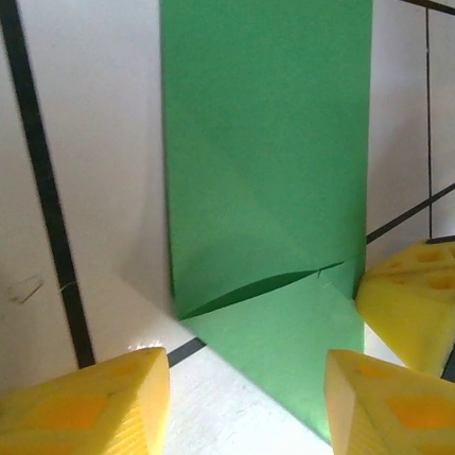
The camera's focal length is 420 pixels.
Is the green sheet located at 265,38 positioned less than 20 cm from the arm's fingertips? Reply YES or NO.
YES

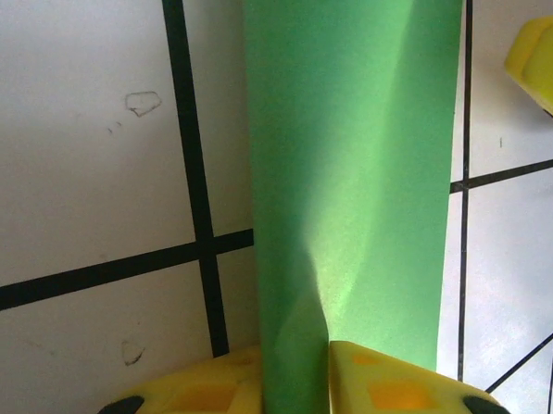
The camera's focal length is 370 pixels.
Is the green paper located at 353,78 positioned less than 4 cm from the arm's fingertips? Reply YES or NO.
NO

